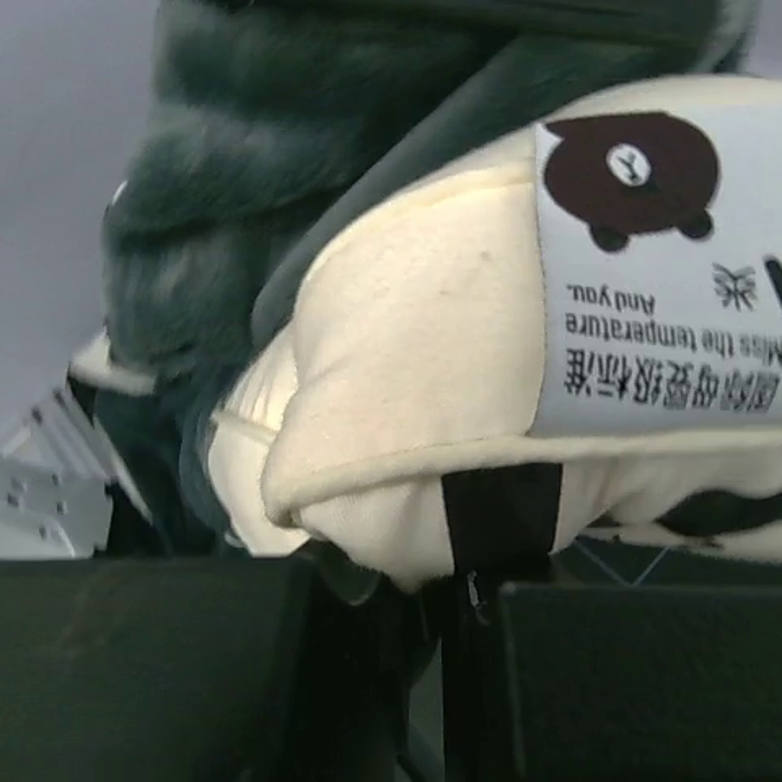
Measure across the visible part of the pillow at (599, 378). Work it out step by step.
True span ≈ 6.0 cm
Opposite edges: (553, 118), (628, 540)
Span in pixels = √((628 − 553)² + (540 − 118)²) = 429 px
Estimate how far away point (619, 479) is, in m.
0.08
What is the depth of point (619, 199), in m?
0.08
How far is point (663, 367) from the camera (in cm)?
7.5
